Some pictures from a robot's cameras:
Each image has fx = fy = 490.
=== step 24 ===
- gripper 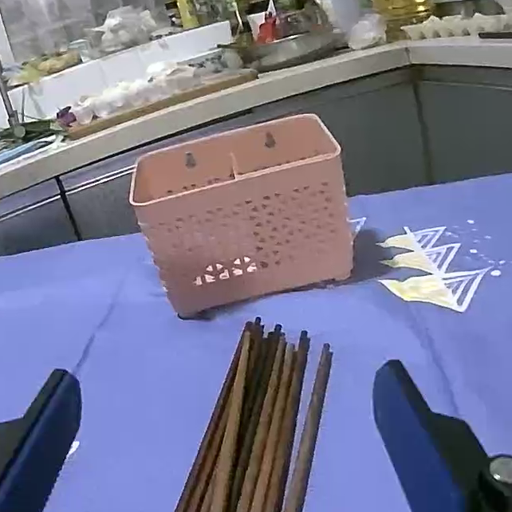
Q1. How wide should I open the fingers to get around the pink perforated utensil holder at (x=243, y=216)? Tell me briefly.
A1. About 0.16 metres.

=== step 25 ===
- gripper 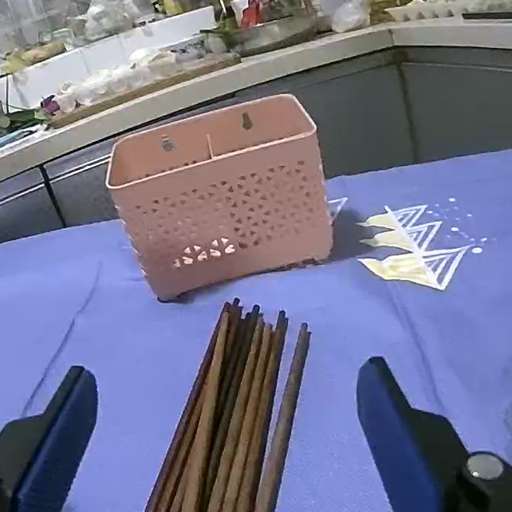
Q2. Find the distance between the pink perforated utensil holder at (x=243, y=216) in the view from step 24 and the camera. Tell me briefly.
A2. Somewhere near 0.37 metres.

